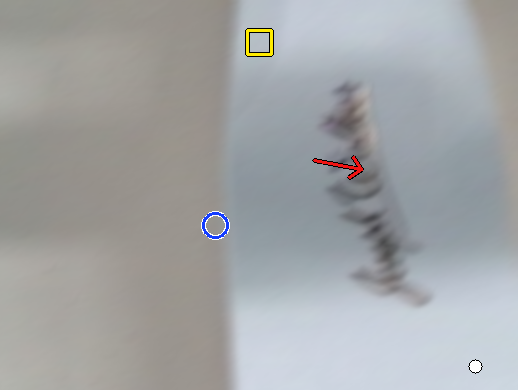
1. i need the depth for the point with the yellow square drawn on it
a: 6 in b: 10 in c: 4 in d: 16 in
c
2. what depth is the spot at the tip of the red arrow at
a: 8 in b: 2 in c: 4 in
c
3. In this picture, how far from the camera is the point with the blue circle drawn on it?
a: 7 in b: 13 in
a
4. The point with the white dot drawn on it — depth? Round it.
4 in
